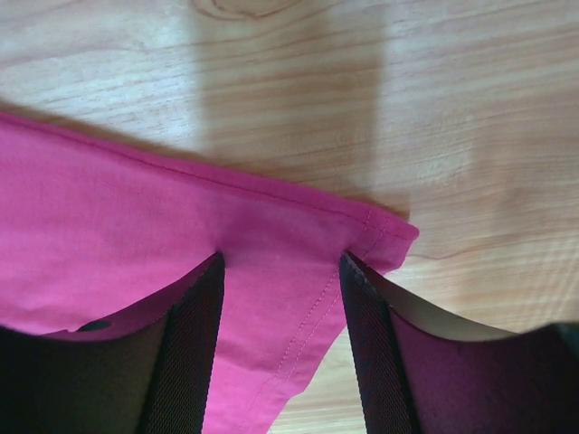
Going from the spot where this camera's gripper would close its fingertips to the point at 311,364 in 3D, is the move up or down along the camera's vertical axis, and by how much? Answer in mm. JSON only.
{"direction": "down", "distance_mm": 64}

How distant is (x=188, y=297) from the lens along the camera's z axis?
0.319ft

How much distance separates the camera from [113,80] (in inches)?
4.21

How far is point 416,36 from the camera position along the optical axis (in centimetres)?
10.0

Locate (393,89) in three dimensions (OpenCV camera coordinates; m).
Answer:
(0.034, -0.039, 0.109)

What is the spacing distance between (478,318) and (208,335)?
13.8cm

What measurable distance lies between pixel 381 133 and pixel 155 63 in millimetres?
75

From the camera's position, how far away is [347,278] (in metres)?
0.136

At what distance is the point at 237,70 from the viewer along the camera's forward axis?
0.105 metres

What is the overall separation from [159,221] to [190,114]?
46 millimetres

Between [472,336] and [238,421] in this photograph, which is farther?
[238,421]

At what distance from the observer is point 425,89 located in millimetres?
109

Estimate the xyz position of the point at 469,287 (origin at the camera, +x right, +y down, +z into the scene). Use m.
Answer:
(0.086, 0.034, 0.163)

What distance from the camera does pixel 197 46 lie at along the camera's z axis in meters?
0.101

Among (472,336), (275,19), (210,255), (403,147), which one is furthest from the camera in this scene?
(210,255)

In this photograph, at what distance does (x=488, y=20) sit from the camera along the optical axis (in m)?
0.097

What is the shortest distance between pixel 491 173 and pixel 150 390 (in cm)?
12.7

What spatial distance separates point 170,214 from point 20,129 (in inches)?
2.19

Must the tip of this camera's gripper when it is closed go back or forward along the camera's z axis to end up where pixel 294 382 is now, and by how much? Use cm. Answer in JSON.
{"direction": "forward", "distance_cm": 5.9}

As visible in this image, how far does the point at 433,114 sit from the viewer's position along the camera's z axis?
4.46 inches

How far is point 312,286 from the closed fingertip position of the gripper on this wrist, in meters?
0.021

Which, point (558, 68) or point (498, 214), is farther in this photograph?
point (498, 214)

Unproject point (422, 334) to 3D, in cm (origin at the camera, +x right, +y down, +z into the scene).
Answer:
(2.7, 2.3, 6.8)

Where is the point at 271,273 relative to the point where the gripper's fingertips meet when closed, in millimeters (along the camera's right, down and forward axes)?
(-5, 5, 6)

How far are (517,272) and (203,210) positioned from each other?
0.141 meters

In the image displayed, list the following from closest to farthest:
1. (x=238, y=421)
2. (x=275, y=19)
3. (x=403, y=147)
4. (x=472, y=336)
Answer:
(x=472, y=336) → (x=275, y=19) → (x=403, y=147) → (x=238, y=421)

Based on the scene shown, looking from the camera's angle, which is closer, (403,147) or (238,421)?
(403,147)
